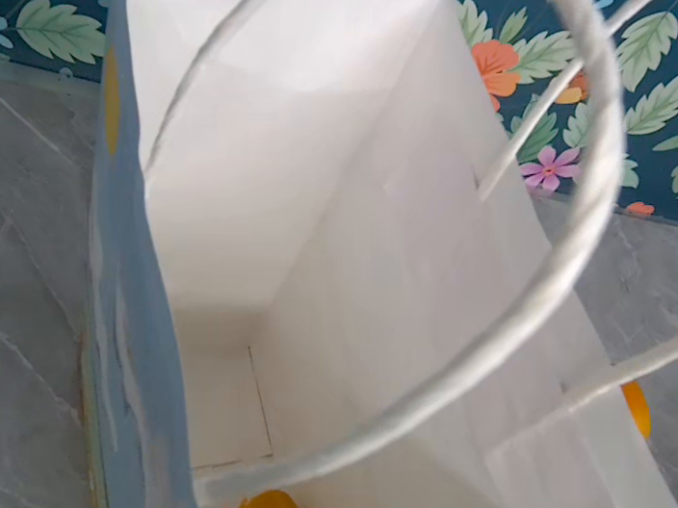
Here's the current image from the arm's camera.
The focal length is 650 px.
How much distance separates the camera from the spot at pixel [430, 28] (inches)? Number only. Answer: 8.9
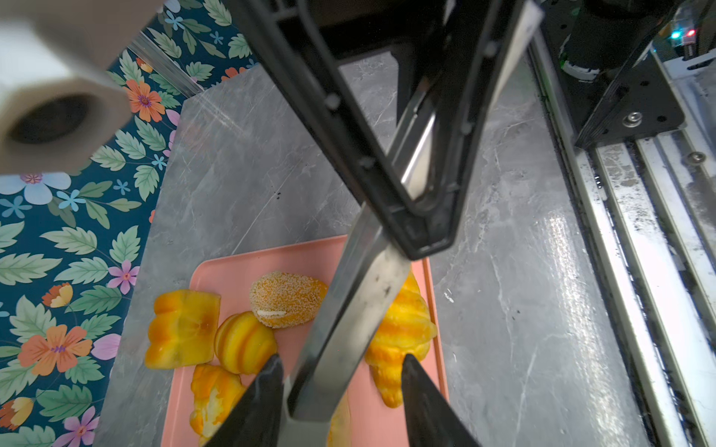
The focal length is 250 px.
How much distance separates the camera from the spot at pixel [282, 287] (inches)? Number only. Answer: 11.5
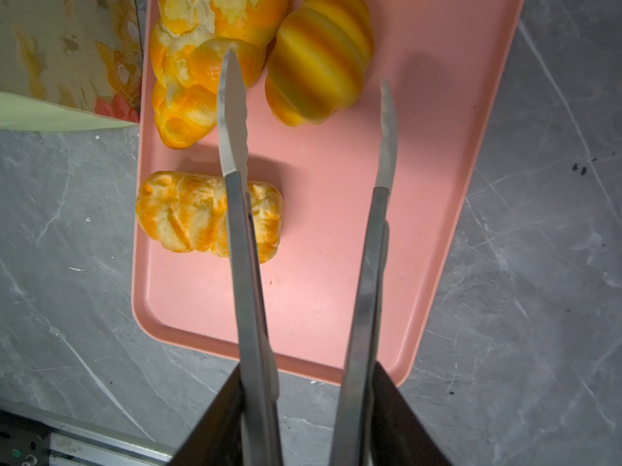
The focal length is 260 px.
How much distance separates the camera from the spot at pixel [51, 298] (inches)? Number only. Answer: 10.6
